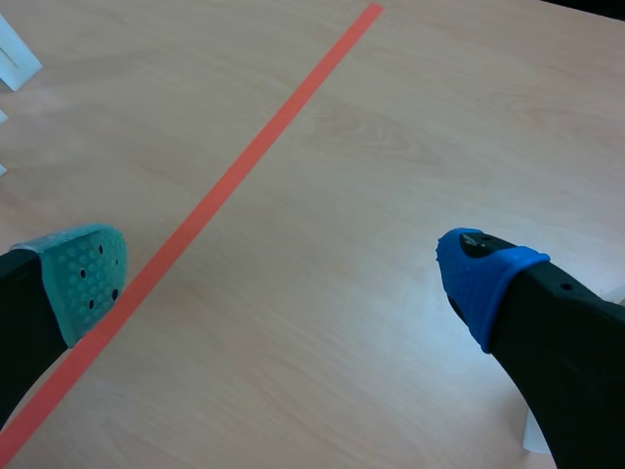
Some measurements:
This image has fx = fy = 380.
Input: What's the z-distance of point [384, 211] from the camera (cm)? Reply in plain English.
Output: Estimated at 34.7cm.
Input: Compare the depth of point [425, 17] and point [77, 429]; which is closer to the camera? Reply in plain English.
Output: Pretty sure it's point [77, 429].
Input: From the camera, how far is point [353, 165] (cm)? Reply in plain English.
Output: I'd say 37.2cm.
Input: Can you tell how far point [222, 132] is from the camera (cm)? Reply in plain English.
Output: It's about 39.9cm away.
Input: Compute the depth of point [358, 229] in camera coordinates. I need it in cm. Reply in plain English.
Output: Roughly 34.0cm from the viewpoint.
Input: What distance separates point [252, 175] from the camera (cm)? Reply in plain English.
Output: About 37.1cm.
